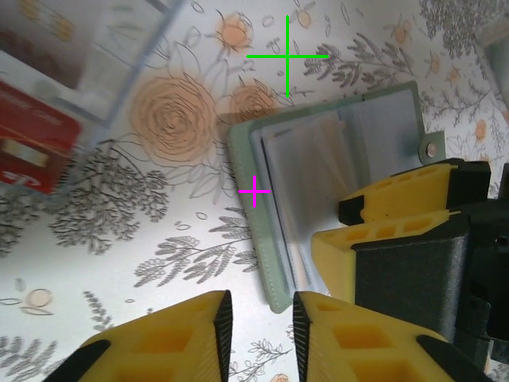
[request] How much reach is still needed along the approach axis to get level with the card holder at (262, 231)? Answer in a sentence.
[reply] The approach-axis offset between the TCP and the card holder at (262, 231) is 6.5 centimeters.
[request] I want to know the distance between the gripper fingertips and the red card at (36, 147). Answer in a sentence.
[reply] The gap from the gripper tips to the red card at (36, 147) is around 8.1 centimeters.
